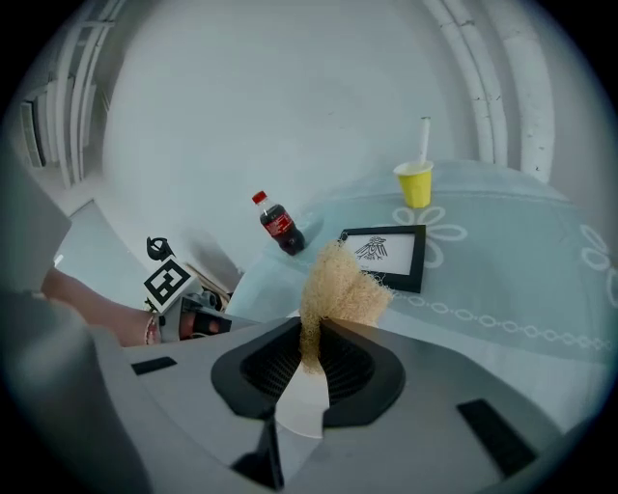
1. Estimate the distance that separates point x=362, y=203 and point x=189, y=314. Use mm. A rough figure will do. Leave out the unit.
421
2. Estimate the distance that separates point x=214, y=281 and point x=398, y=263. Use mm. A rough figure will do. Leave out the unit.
1913
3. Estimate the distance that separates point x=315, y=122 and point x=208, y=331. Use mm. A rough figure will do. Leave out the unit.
767
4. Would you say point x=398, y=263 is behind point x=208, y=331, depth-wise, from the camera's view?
yes
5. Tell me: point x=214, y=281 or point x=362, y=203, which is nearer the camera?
point x=362, y=203
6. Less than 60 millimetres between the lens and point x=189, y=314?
no
